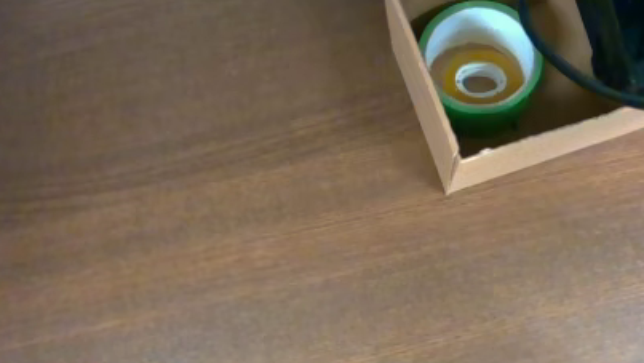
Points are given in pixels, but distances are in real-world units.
Q: how far between pixel <88, 267> and pixel <202, 75>
A: 18.4 cm
Q: What is the true 3D distance from pixel <454, 15> to pixel <192, 130>?
A: 23.3 cm
Q: Determine whether pixel <192, 130> is located at a distance greater than 20 cm from the camera.
A: yes
Q: How far does the camera sit from pixel <221, 83>?
A: 46.3 cm
Q: distance from pixel <603, 243> to pixel <401, 93>?
A: 19.9 cm
Q: What depth would a depth sensor at the camera report for pixel <202, 75>?
A: 46.8 cm
Q: Estimate the camera's range to pixel <603, 243>.
A: 36.7 cm
Q: In this picture, how far from the camera is pixel <401, 93>?
A: 42.9 cm
